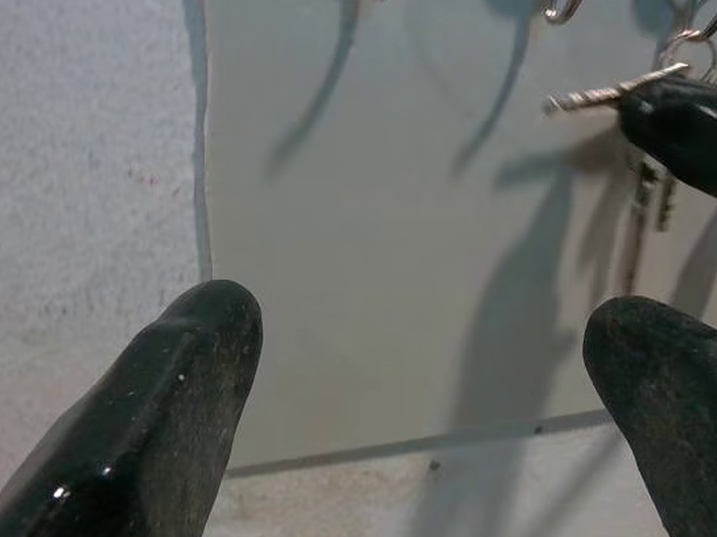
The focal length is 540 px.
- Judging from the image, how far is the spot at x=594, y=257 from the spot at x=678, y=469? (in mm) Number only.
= 149
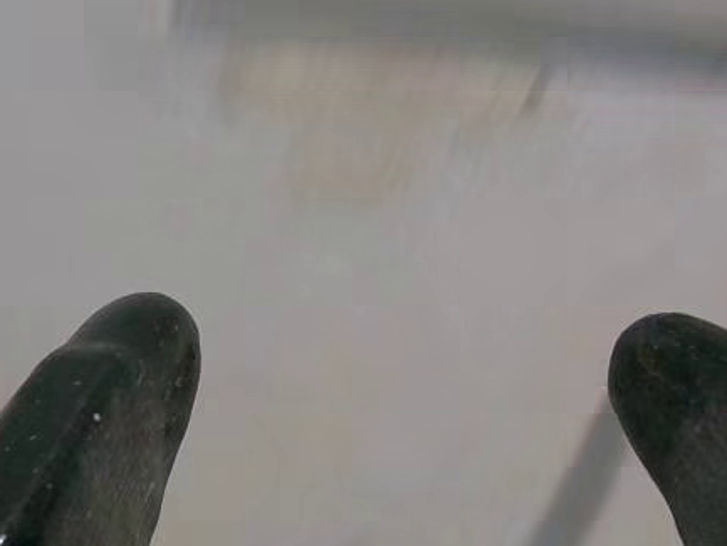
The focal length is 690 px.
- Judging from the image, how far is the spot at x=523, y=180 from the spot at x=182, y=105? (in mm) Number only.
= 95
